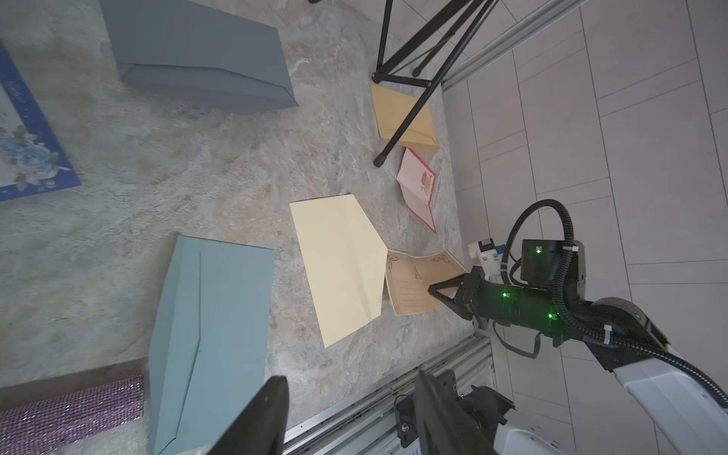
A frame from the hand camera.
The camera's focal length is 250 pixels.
Give me the side offset to the grey envelope located at x=201, y=54, measured from the fingertips. I need it in inches. Tell me briefly.
7.8 inches left, approximately.
How far forward of the tool tip is the cream paper envelope located at x=342, y=245, along the tool axis (inches)? Tell me briefly.
12.8 inches along the approach axis.
how far left-right is the cream paper envelope located at x=342, y=245 relative to the hand
I need it in inches. Tell me briefly.
That's 0.7 inches left.
how much further forward from fingertips to the grey envelope located at x=201, y=54
I need it in inches. Tell me briefly.
13.2 inches ahead.
Is moving up or moving down in the wrist cam view what aims the gripper at the grey envelope located at x=201, y=54? Tell me briefly.
Move up in the image.
